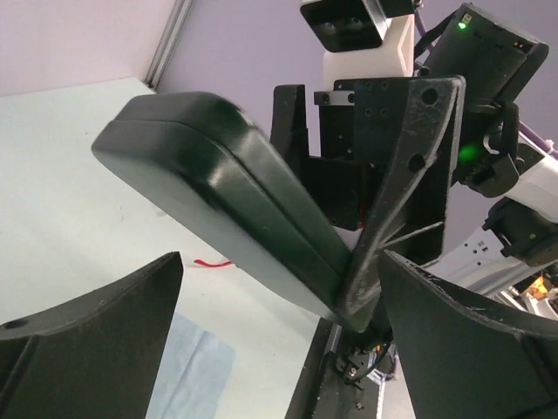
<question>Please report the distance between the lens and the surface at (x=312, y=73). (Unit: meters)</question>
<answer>0.795 m</answer>
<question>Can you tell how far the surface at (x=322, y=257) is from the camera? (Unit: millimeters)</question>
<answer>150 mm</answer>
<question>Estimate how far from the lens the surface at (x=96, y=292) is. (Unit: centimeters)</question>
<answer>9.8 cm</answer>
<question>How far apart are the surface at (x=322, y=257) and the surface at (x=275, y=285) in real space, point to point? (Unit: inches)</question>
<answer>1.6 in</answer>
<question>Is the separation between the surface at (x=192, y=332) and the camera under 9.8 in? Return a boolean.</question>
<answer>false</answer>
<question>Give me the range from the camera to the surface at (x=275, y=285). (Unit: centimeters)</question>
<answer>17.9 cm</answer>
